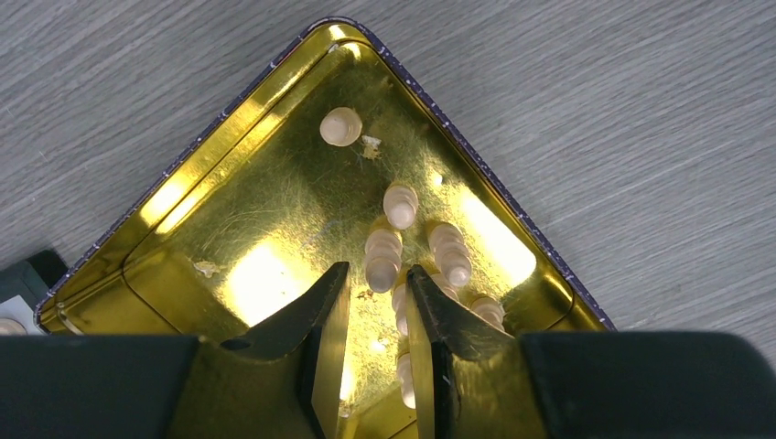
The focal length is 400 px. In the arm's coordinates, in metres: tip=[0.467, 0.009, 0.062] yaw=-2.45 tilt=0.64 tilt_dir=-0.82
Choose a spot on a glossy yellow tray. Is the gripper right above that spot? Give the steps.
Glossy yellow tray: at (260, 209)
Where the gripper would land: (375, 268)
Gap right in the image ~ -0.056 m
Gap up in the image ~ 0.015 m
Image right, in the arm's axes = (cos(yaw), sin(yaw)) = (cos(-2.45), sin(-2.45)) = (-0.770, -0.638)
Image up, in the arm's axes = (-sin(yaw), cos(yaw)) = (0.638, -0.770)
Move = gap right * image right + gap up * image up = -0.056 * (-0.770, -0.638) + 0.015 * (0.638, -0.770) = (0.053, 0.024) m
Target = tip + move = (0.467, 0.009) + (0.053, 0.024) = (0.520, 0.033) m
Length of the move = sqrt(0.053**2 + 0.024**2) = 0.058 m
Lined up (within 0.02 m)? 0.058 >= 0.02, so no
